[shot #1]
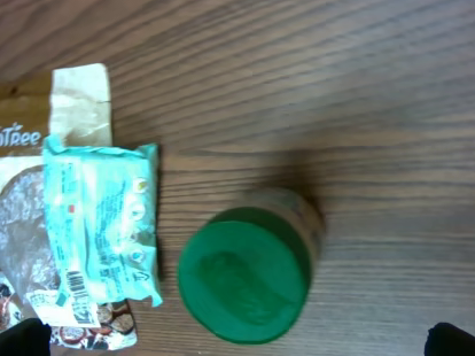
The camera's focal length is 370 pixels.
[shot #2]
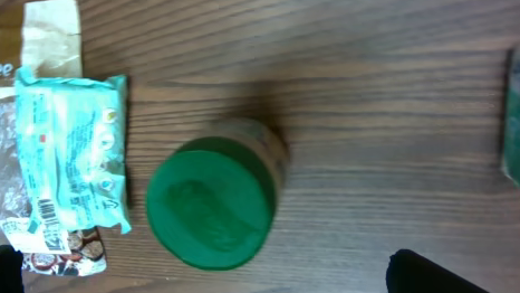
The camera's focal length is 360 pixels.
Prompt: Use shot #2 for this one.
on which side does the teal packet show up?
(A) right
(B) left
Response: (B) left

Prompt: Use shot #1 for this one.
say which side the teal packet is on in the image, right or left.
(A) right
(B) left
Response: (B) left

